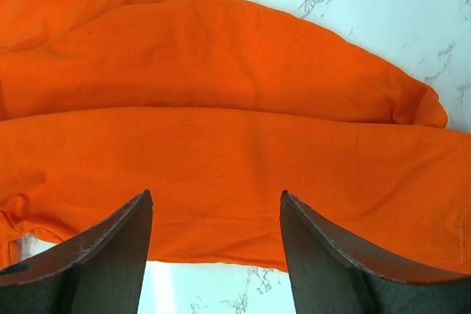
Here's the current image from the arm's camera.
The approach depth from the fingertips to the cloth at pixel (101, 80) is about 6.4 inches.
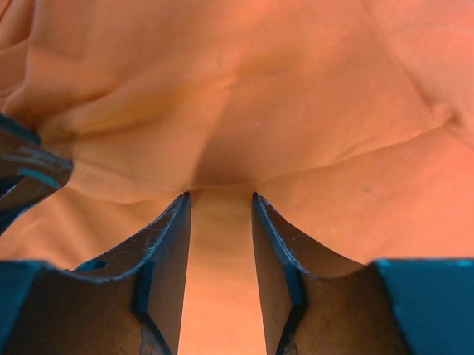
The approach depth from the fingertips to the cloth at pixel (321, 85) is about 1.3 inches.
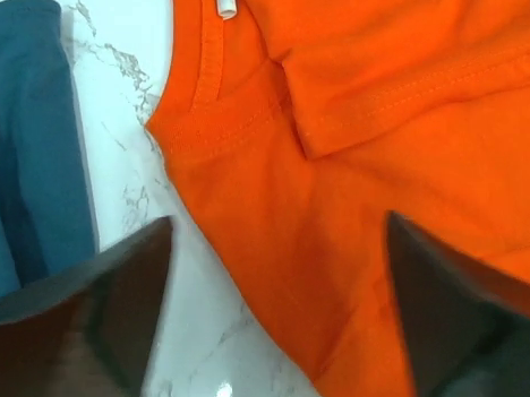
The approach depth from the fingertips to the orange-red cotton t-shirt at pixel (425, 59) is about 4.5 inches.
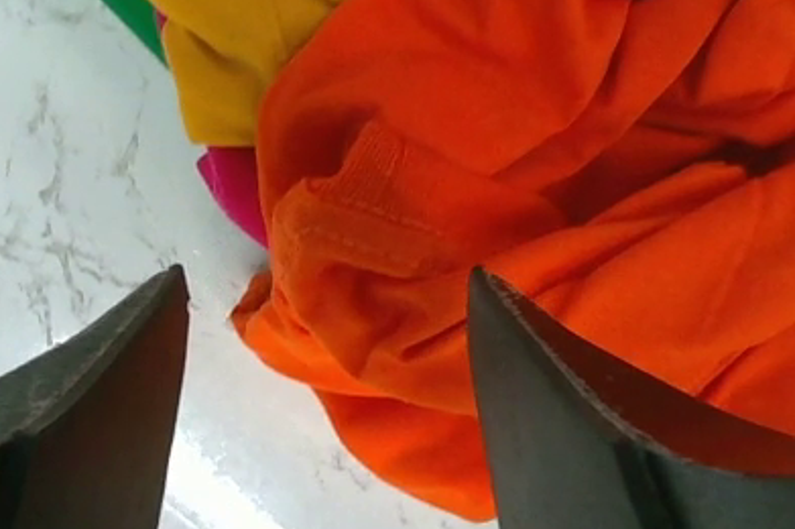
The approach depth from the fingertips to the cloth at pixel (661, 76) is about 2.1 inches.
